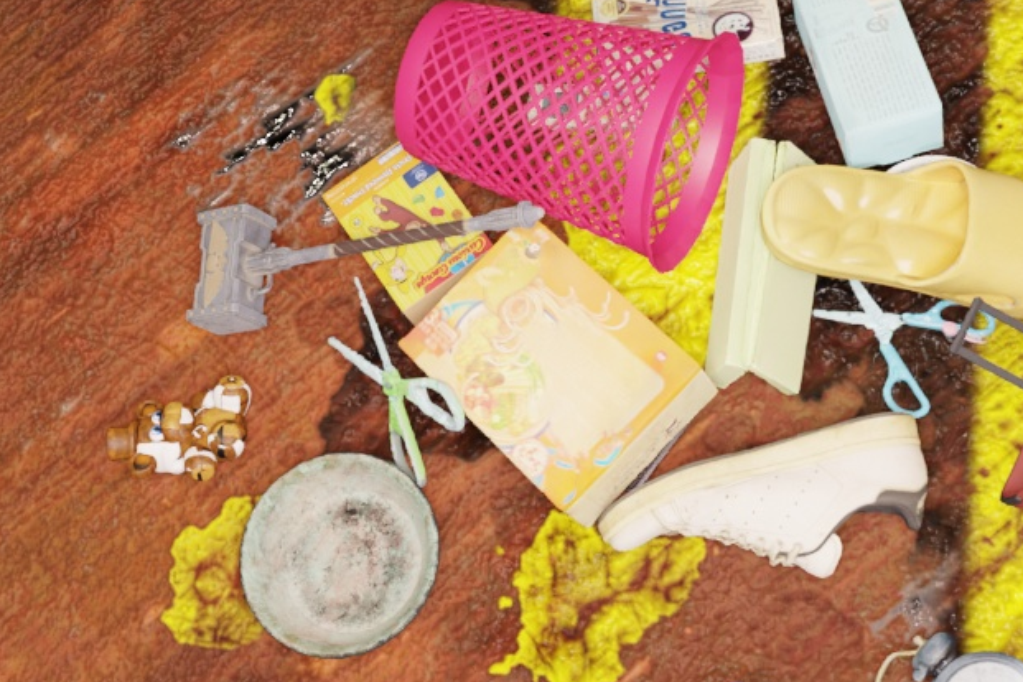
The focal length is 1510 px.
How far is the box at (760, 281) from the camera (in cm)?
115.0
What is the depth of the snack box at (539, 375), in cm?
113.5
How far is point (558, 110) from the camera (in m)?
1.23
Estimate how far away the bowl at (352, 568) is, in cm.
115.8
